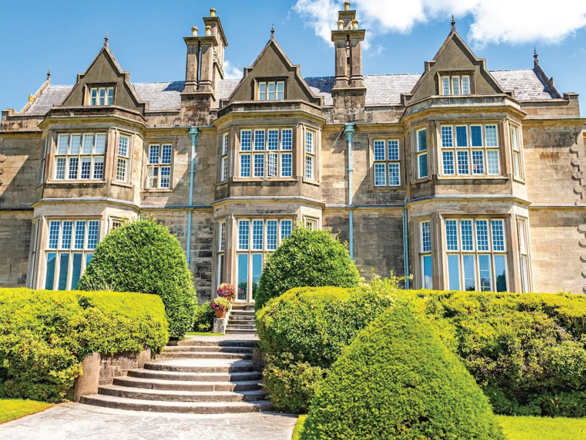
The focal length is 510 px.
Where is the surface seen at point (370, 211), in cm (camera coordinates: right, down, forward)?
(325, -36, 2175)

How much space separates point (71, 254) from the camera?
20.7 metres

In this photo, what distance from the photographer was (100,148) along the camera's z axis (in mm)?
21554

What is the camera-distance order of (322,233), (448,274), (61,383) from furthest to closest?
(448,274), (322,233), (61,383)

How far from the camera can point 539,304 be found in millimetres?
10657

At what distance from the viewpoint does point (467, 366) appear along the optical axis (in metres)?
9.86

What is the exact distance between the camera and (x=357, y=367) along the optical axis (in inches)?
211

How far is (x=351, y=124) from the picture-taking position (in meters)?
22.3

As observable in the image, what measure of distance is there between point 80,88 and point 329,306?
1788cm

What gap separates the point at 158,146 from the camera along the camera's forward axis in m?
23.0

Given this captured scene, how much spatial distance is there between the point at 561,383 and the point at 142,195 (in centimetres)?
1774

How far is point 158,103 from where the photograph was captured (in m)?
24.8

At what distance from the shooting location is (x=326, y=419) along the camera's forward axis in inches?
204

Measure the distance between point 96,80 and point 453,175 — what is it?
1625cm

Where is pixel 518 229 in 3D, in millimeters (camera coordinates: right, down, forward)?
(8751, 355, 20393)

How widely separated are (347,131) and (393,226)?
460cm

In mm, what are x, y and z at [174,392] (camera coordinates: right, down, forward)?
(-2428, 3542, 10237)

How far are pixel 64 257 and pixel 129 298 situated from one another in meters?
10.4

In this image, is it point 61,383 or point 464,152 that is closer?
point 61,383

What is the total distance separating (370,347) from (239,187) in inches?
627

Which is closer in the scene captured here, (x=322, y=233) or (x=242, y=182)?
(x=322, y=233)

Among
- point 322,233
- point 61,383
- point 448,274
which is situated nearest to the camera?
point 61,383

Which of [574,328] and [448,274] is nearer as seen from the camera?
[574,328]
